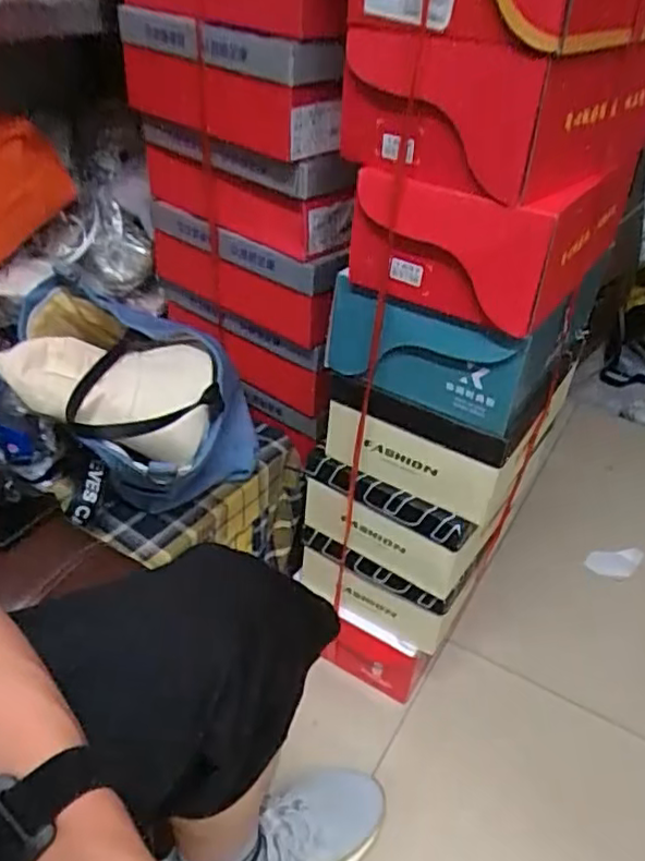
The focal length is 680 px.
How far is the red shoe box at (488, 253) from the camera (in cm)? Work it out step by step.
Edge pixels: (351, 229), (617, 234)
True size ≈ 26.6 cm
Size in the image = √((617 − 351)² + (234 − 229)²) = 266 px
Distance = focal length × true size / size in the image = 680 × 26.6 / 266 = 68.0 cm
